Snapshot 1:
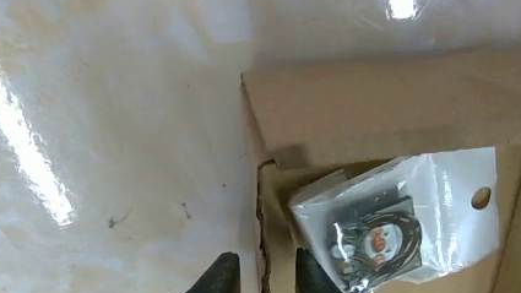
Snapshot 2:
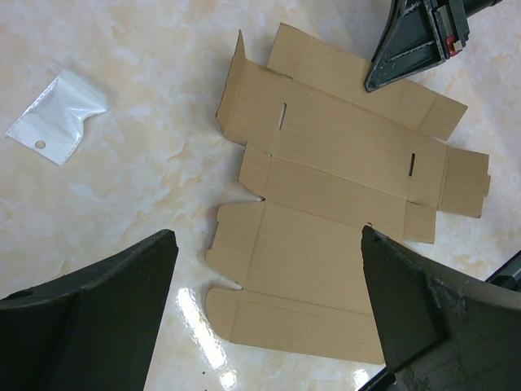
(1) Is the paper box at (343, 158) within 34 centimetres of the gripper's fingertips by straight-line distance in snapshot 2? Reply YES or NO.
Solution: YES
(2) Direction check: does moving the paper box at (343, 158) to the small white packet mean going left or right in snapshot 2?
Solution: Left
